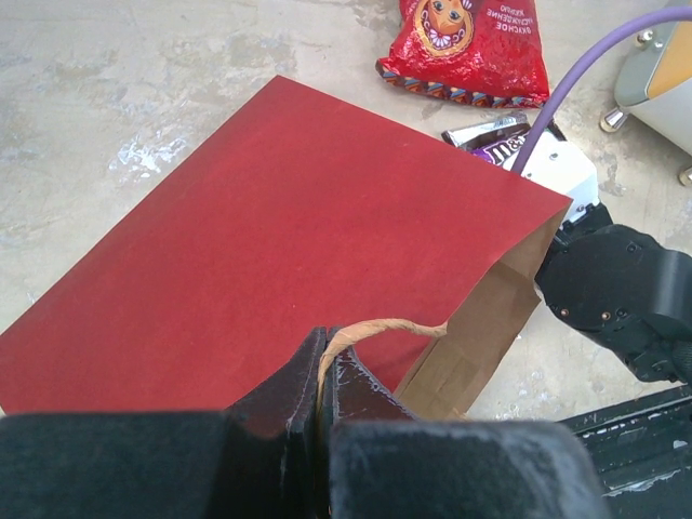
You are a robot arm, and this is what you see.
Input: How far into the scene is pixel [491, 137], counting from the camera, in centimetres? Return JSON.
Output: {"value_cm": 46.4}
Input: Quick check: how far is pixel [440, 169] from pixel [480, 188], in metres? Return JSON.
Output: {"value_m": 0.029}
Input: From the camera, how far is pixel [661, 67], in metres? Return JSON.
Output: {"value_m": 0.429}
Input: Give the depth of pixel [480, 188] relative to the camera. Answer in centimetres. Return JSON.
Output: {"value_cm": 23.2}
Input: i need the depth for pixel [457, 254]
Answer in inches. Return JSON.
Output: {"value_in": 8.2}
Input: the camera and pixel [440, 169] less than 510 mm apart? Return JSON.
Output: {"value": true}
